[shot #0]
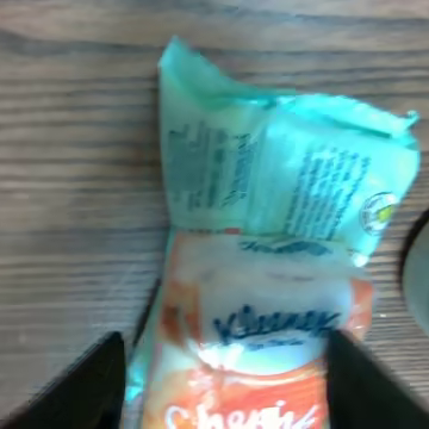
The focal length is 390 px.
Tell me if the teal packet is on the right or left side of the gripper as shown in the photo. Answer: Right.
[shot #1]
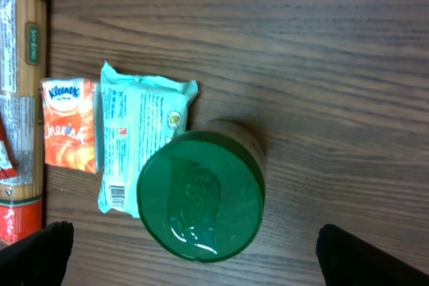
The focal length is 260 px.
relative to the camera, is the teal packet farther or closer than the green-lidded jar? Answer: Farther.
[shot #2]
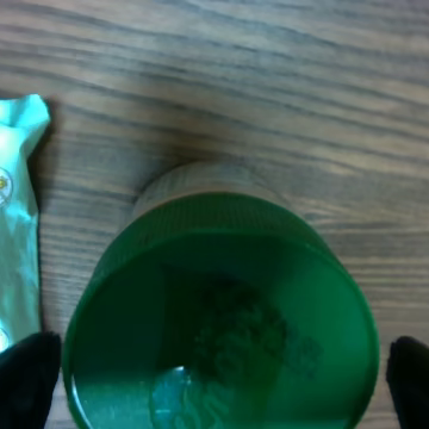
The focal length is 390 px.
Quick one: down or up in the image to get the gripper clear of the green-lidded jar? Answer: Down.
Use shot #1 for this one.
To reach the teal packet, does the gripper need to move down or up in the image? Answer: Up.
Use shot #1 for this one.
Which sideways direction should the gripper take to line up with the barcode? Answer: Left.
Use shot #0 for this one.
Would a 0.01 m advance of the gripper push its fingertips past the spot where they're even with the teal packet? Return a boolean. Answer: False
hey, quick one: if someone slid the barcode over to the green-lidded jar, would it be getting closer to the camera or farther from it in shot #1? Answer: Closer.
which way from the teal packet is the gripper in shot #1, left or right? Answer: Right.
